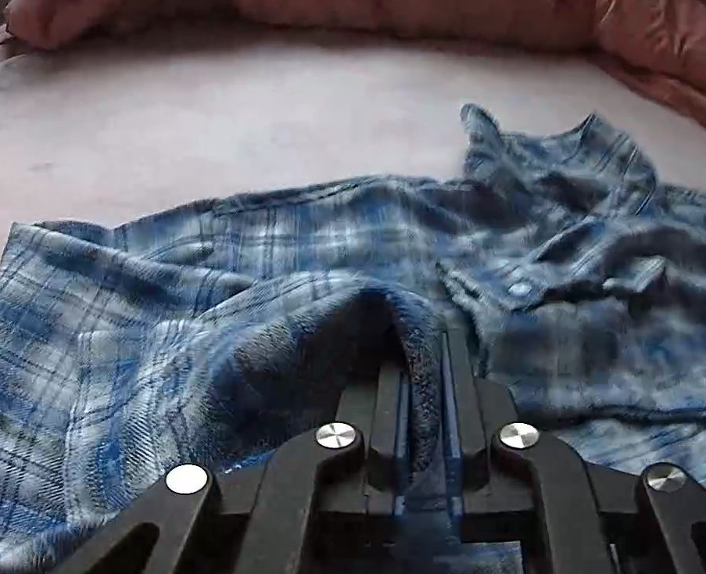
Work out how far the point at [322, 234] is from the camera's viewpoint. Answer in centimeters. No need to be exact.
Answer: 28
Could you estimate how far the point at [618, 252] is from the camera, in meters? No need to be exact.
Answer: 0.27
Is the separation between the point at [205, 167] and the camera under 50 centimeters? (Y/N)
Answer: Y
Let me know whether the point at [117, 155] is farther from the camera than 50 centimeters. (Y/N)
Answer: N
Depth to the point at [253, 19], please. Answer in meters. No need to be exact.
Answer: 0.58
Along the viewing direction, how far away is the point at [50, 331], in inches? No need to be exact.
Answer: 8
